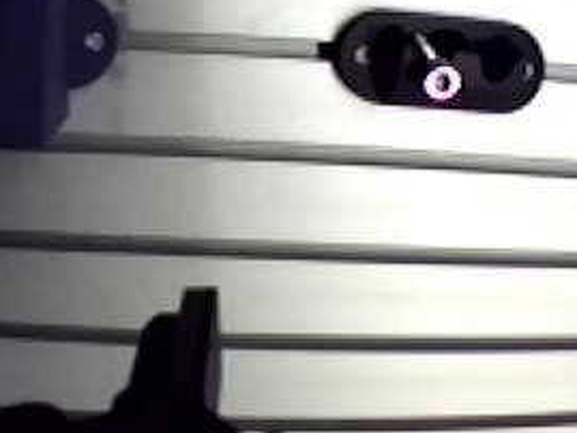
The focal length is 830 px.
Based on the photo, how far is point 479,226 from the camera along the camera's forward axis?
1.378 ft

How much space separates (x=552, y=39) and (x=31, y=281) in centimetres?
29.2

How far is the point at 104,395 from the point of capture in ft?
1.391

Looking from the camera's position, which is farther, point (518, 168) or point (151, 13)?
point (518, 168)

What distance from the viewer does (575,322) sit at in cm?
44.3

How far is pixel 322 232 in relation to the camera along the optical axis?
16.21 inches

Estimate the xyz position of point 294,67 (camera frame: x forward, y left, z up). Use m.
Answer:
(0.388, -0.003, 0.071)

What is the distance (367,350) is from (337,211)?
3.17 inches

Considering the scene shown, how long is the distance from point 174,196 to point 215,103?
49 millimetres

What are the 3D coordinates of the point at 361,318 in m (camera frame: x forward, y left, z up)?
(0.428, -0.038, -0.053)

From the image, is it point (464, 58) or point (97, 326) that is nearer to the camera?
point (464, 58)

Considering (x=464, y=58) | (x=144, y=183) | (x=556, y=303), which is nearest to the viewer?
(x=464, y=58)

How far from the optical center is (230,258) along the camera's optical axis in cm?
41.2

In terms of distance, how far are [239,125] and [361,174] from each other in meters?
0.065

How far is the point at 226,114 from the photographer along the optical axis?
15.35 inches

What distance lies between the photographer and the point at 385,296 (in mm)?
426

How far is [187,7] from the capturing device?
37.3 centimetres

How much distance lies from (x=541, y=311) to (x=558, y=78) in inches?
5.04

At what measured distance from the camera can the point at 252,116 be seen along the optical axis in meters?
0.392

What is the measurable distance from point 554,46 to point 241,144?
6.55 inches

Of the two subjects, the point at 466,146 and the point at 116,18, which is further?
the point at 466,146

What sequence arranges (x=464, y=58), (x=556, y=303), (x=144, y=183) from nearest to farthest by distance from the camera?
(x=464, y=58) < (x=144, y=183) < (x=556, y=303)

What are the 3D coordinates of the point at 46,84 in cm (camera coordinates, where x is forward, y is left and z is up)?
(31.1, 9.5, 5.2)
